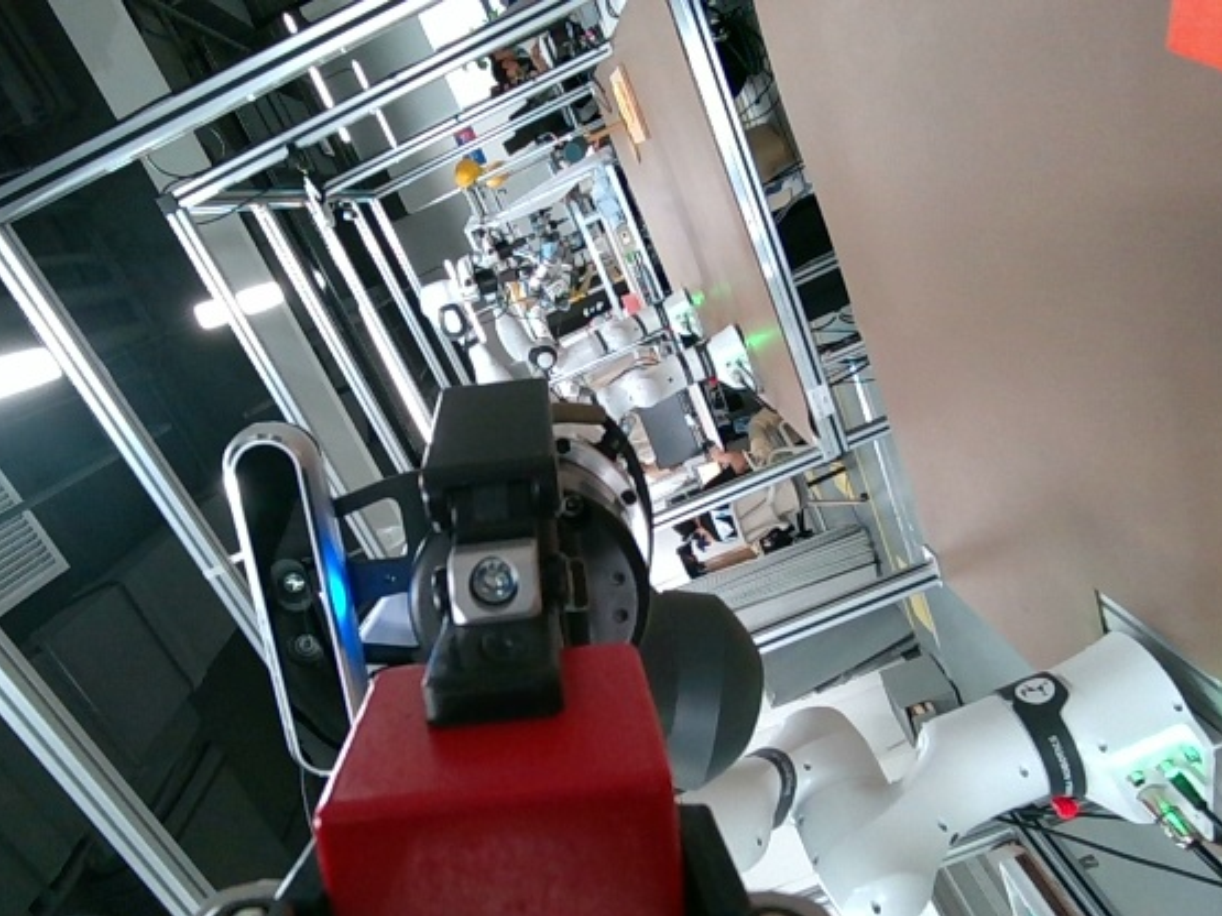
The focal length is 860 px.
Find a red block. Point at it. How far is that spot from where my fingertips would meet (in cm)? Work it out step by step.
Where the fingertips would meet: at (533, 842), depth ≈ 16.4 cm
Red block: at (503, 857), depth ≈ 12.1 cm
Ahead = object depth - fingertip depth = 12.1 - 16.4 = -4.3 cm
Right of the fingertips ≈ -0.2 cm
Down from the fingertips ≈ -1.3 cm
Straight-line distance = √(ahead² + right² + down²) = √((-4.3)² + (-0.2)² + (-1.3)²) = 4.5 cm
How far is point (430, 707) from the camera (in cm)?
13.6
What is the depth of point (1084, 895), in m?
1.549
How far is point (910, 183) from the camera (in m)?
0.974
